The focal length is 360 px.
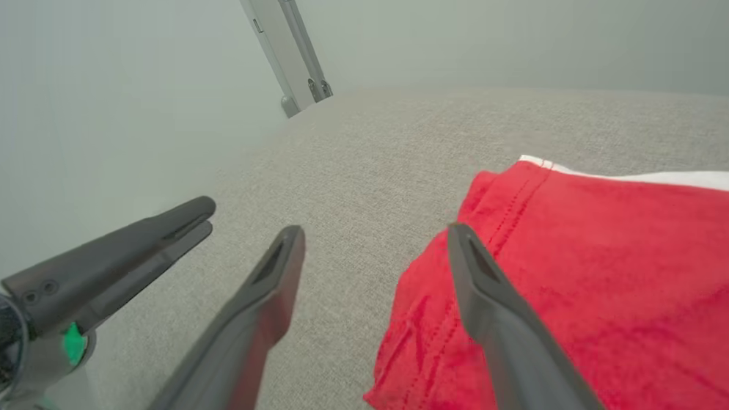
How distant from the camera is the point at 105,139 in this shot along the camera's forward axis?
72.7cm

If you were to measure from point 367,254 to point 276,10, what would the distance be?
0.89 meters

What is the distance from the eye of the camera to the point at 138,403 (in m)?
0.22

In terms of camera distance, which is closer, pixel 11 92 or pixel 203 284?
pixel 203 284

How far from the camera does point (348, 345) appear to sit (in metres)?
0.19

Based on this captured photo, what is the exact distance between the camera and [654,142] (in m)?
0.23

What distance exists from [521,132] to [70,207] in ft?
2.76

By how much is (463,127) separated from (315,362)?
23.4cm

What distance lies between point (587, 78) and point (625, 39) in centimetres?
7.4

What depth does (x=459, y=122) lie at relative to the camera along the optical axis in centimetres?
33.9

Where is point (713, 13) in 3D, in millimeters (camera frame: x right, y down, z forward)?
(424, -232, 419)

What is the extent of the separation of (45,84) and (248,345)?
0.83 metres

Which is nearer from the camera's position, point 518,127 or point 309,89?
point 518,127

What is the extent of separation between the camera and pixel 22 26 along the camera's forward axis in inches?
23.20

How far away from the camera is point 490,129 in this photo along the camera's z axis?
0.31 metres

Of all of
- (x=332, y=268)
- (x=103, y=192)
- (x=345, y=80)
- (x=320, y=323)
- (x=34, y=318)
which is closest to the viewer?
(x=34, y=318)

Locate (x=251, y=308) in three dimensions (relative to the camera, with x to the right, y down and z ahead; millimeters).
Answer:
(-24, 22, 78)

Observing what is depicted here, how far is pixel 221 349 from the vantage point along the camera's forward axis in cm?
6.9

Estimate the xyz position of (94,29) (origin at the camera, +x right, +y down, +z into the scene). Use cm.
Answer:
(-50.7, -33.0, 66.3)

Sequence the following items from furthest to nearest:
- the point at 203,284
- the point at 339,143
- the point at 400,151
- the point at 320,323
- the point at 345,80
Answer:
the point at 345,80 > the point at 339,143 > the point at 400,151 > the point at 203,284 > the point at 320,323

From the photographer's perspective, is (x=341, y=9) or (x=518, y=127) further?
(x=341, y=9)

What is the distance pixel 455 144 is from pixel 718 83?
0.43 meters

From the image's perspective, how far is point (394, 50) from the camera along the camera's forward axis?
79.2 cm
